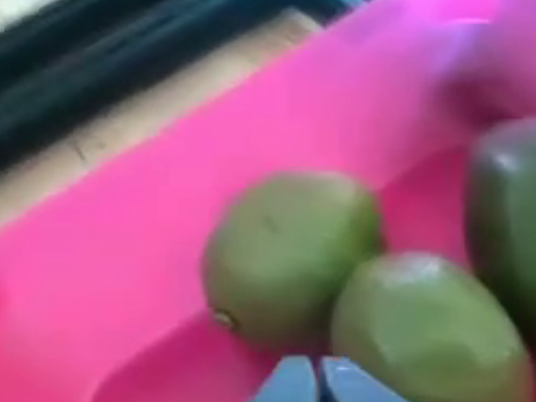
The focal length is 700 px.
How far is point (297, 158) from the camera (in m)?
0.21
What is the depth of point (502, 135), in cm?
18.7
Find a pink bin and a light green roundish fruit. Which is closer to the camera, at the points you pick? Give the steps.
Pink bin: pixel (109, 377), depth ≈ 22.0 cm
Light green roundish fruit: pixel (297, 234), depth ≈ 19.3 cm
Comparison: 19.3 < 22.0
Closer: light green roundish fruit
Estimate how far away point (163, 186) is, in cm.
19.7
